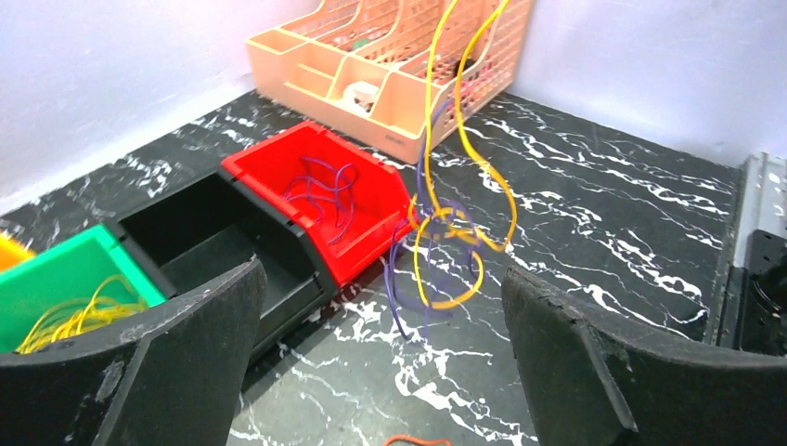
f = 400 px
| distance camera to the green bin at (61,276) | 341 millimetres |
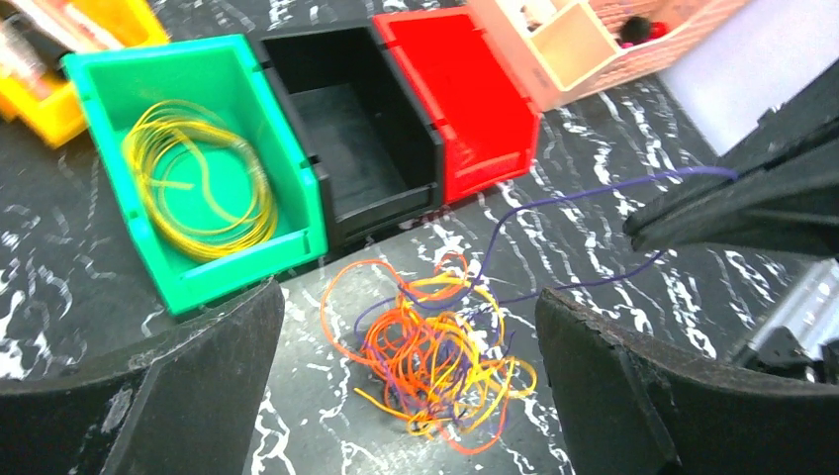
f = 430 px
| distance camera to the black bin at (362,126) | 438 millimetres |
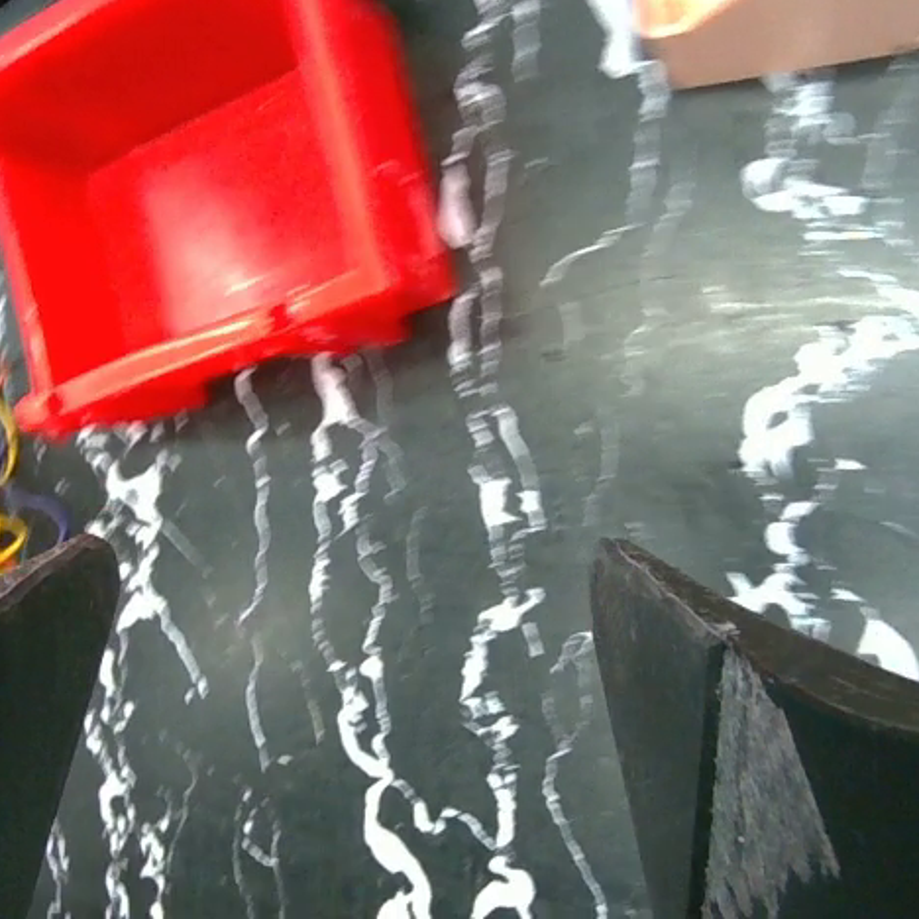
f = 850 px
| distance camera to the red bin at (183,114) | 324 millimetres |
